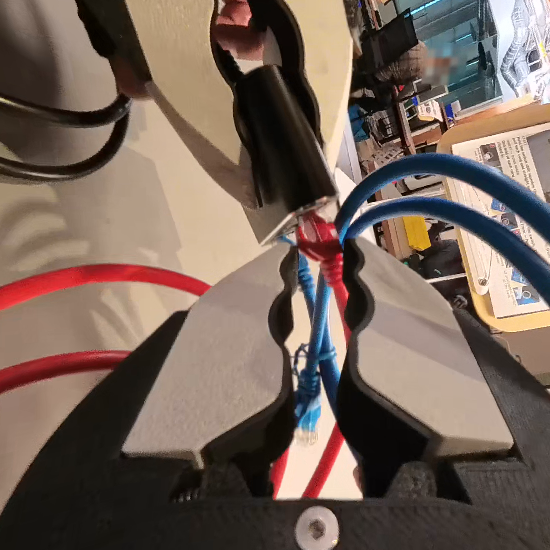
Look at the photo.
More than 60 in between the camera and the spot at (539,374)?
Answer:
Yes
More than 1.5 in between the camera and the spot at (405,466)?
Answer:
Yes
More than 3.8 in between the camera and the spot at (500,390)?
Answer:
No
More than 4 in between the camera and the spot at (548,420)?
Answer:
No
More than 3 in between the camera and the spot at (35,237)?
Answer:
Yes
More than 7 in between the camera and the spot at (266,453)?
Answer:
No
Please estimate how far the spot at (217,482) lies from the spot at (35,237).
Answer:
Best guess: 5.6 in.
How far apart are the spot at (405,466) and the spot at (500,390) in real space, point to point?
Answer:
Roughly 1.1 in in a straight line.
